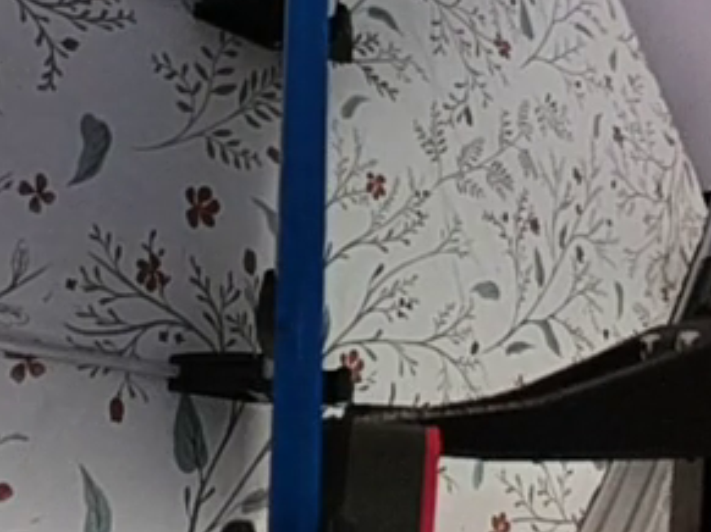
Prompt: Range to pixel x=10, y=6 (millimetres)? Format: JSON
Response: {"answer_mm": 257}

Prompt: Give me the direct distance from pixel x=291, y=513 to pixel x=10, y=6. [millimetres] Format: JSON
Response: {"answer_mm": 231}

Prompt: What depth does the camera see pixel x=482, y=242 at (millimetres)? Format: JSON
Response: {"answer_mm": 442}

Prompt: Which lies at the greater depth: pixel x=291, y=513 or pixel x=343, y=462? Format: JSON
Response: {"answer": "pixel x=343, y=462"}

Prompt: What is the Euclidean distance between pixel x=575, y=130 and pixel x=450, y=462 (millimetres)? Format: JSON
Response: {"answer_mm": 277}

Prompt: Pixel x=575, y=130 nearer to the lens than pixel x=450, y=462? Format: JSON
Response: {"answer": false}

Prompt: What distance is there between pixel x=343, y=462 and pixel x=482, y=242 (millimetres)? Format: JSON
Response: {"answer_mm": 329}

